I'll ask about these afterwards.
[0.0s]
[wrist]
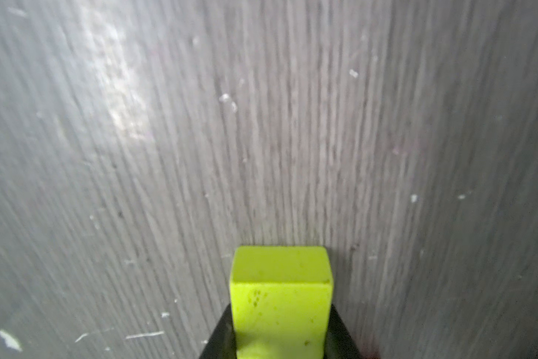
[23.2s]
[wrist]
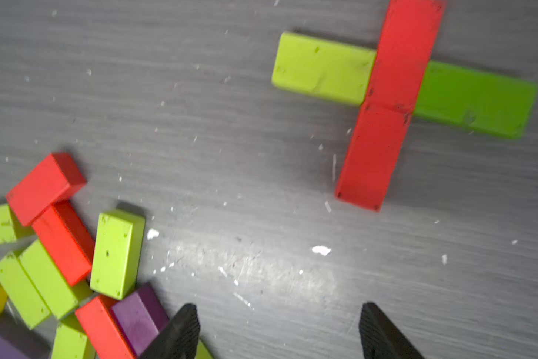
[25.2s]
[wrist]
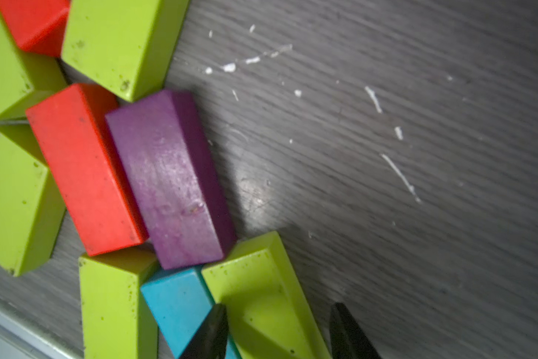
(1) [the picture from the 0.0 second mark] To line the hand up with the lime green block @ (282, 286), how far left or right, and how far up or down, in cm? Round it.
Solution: left: 0 cm, up: 3 cm
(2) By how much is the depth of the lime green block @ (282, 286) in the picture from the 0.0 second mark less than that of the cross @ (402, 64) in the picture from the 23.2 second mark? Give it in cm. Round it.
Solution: 8 cm
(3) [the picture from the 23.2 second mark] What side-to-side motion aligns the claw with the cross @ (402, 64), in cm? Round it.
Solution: right: 7 cm
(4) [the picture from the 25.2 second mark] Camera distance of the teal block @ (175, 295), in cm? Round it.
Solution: approx. 10 cm
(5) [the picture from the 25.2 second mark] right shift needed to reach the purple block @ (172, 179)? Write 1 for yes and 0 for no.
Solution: 0
